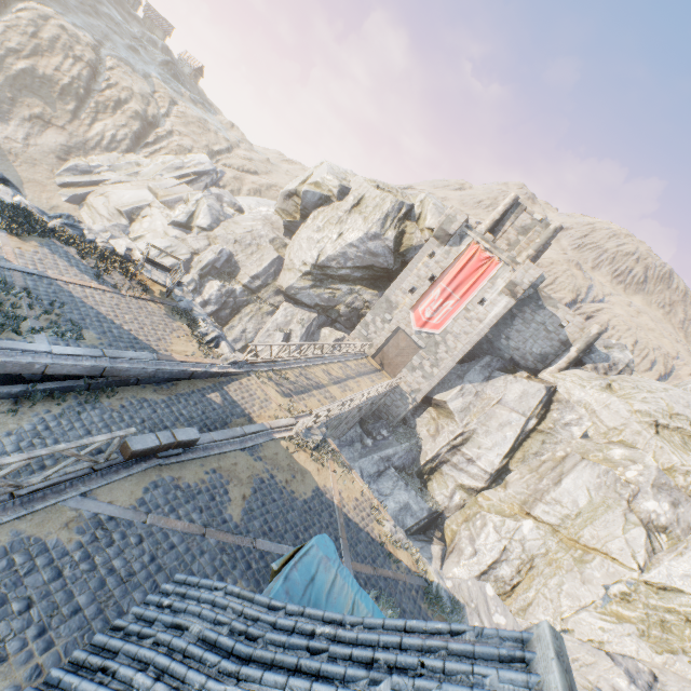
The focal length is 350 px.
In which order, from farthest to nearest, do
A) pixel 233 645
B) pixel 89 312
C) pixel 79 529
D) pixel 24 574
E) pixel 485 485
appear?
pixel 485 485
pixel 89 312
pixel 79 529
pixel 24 574
pixel 233 645

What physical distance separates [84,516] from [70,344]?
222 inches

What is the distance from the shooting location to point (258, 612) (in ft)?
11.1

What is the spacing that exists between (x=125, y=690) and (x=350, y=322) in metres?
32.7

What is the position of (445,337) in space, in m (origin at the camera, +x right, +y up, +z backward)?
(8.73, 0.71, -30.19)

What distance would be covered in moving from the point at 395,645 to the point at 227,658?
145 centimetres

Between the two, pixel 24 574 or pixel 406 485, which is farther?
pixel 406 485

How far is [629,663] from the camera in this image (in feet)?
44.5

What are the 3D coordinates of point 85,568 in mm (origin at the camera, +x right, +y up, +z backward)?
(-4897, -4205, -6516)

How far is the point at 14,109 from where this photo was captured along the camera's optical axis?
36.2 meters

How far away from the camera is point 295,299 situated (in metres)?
35.6

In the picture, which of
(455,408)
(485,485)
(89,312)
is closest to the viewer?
(89,312)

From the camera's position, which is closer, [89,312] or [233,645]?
[233,645]

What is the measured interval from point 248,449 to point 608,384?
27949 mm

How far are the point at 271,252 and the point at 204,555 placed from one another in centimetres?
3330

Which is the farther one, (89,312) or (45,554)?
(89,312)

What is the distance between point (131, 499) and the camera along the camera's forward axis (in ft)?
26.4

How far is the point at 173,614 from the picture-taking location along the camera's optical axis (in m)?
3.51

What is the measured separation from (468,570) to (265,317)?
2673 cm

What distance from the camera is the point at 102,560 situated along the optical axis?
6770mm

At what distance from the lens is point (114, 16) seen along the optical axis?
67438 millimetres

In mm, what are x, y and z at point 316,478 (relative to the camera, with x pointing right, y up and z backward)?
(-1095, -5102, -13219)

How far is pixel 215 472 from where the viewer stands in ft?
33.8
